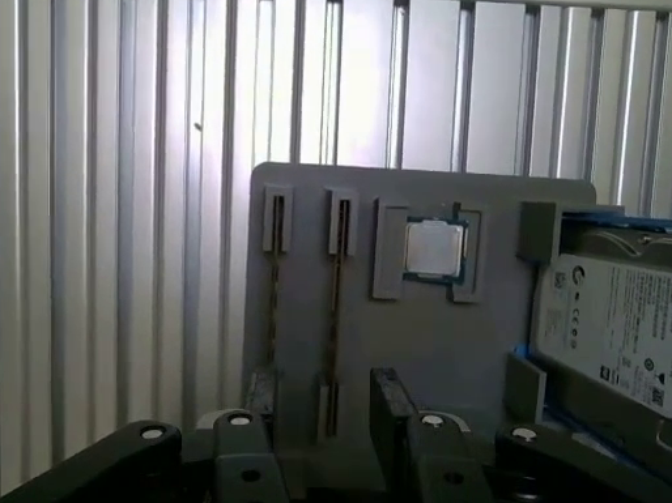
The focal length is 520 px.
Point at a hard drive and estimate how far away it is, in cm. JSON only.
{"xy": [619, 305], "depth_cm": 23.6}
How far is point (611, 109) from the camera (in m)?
0.31
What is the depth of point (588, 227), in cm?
26.0
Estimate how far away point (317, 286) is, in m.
0.30
